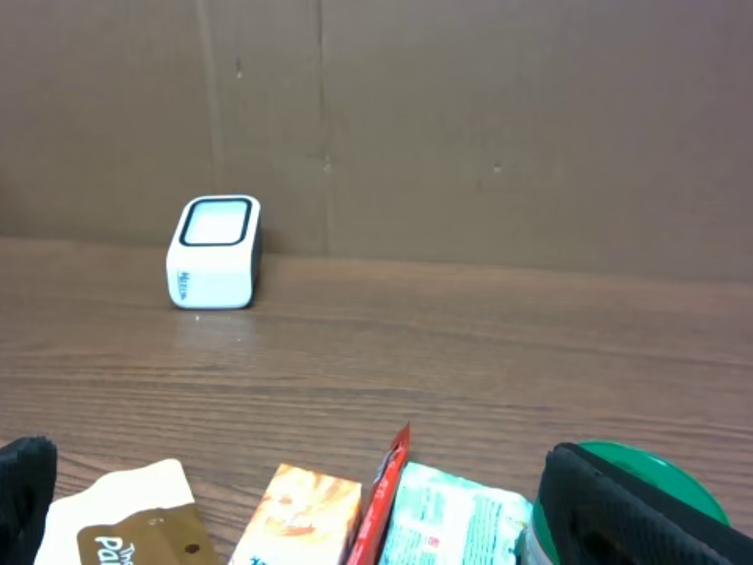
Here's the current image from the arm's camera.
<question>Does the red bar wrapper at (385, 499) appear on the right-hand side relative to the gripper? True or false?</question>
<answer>true</answer>
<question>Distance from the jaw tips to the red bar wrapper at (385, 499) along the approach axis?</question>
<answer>130 mm</answer>
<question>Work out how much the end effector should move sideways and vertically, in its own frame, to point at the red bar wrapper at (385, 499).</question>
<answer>right by 45 mm / down by 152 mm</answer>
